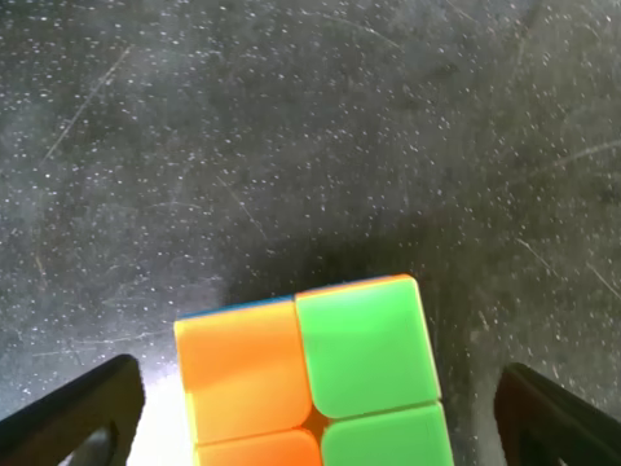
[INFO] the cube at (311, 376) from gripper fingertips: 0.017m
